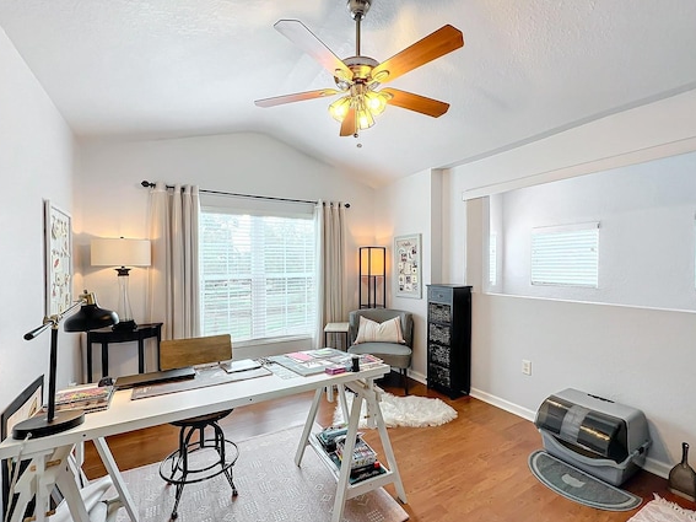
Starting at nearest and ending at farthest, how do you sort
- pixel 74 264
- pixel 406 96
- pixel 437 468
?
1. pixel 406 96
2. pixel 437 468
3. pixel 74 264

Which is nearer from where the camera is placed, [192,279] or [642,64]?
[642,64]

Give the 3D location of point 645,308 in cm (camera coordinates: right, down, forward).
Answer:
(208, 33, 237)

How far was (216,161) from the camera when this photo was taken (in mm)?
3805

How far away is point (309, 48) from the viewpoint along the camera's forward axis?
1568 millimetres

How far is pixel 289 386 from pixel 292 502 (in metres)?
0.84

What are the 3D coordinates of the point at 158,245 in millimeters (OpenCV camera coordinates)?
(-1866, -157, 3458)

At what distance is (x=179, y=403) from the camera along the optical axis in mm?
1530

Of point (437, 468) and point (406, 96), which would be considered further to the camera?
point (437, 468)

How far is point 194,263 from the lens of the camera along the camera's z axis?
3569 mm

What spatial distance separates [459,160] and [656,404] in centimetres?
252

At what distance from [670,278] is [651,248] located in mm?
338

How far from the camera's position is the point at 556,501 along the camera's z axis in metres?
1.99

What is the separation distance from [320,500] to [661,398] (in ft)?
7.59

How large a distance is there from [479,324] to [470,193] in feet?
4.42

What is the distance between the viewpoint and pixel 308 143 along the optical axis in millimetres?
3978

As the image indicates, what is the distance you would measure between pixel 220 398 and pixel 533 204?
467 centimetres

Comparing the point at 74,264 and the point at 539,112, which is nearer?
the point at 539,112

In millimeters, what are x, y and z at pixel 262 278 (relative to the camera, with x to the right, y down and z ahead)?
(-1019, 205, 4128)

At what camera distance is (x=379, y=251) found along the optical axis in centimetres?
451

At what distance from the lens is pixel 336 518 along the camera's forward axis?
1777 millimetres

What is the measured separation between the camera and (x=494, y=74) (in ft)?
7.49

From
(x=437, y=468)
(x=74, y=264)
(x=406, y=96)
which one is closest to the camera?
(x=406, y=96)
